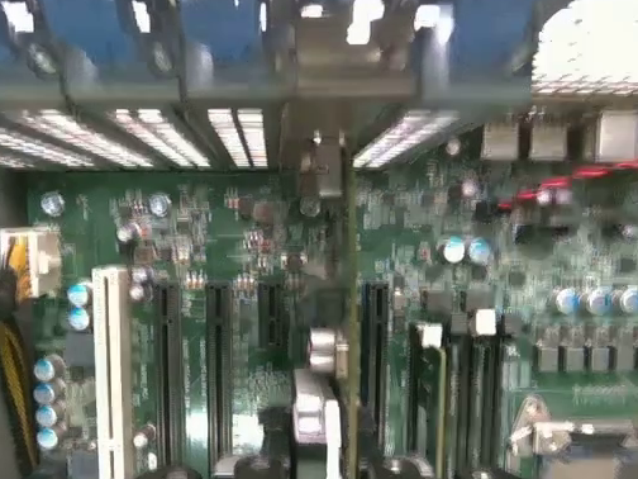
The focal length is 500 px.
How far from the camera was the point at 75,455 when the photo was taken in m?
0.188

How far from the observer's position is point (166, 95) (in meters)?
0.088

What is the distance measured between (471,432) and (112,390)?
0.144 metres

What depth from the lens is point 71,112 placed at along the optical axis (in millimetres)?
96

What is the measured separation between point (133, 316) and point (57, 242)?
0.041 meters

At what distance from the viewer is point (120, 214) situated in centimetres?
19.1

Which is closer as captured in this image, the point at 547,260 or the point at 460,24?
the point at 460,24

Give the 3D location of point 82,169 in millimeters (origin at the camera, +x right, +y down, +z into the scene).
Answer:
(-90, -27, 185)

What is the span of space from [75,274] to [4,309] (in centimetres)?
5.0

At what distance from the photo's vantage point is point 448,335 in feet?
0.609

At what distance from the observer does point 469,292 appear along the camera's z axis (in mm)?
201

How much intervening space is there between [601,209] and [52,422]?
23.4 cm

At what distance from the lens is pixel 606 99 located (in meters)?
0.172

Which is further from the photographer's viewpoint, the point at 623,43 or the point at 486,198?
the point at 486,198

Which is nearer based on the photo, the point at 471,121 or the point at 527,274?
the point at 471,121

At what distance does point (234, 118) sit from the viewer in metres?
0.106

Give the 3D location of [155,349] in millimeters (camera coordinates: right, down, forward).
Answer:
(-65, 43, 192)

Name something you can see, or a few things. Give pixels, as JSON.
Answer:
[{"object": "thin green-board gpu", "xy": [317, 418]}]
